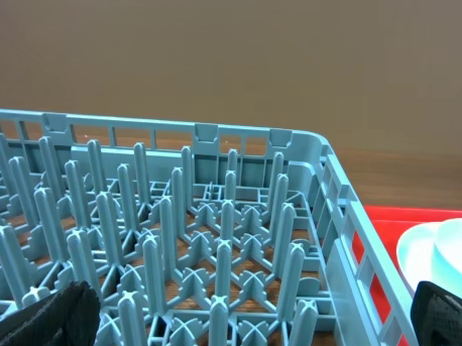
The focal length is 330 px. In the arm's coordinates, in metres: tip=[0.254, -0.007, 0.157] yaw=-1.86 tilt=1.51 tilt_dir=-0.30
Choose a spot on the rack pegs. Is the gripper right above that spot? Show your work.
Rack pegs: at (167, 230)
Spot straight below the gripper: below the picture
Gap right in the picture ~ -0.067 m
Gap up in the picture ~ 0.167 m
Picture right, in the arm's axes = (cos(yaw), sin(yaw)) = (cos(-1.86), sin(-1.86)) = (-0.285, -0.958)
Picture up, in the arm's axes = (-sin(yaw), cos(yaw)) = (0.958, -0.285)
Move = gap right * picture right + gap up * picture up = -0.067 * (-0.285, -0.958) + 0.167 * (0.958, -0.285) = (0.179, 0.017) m
Target = tip + move = (0.254, -0.007) + (0.179, 0.017) = (0.433, 0.010) m
Distance to move = sqrt(0.179**2 + 0.017**2) = 0.180 m
Lined up (within 0.02 m)? 0.180 >= 0.02, so no
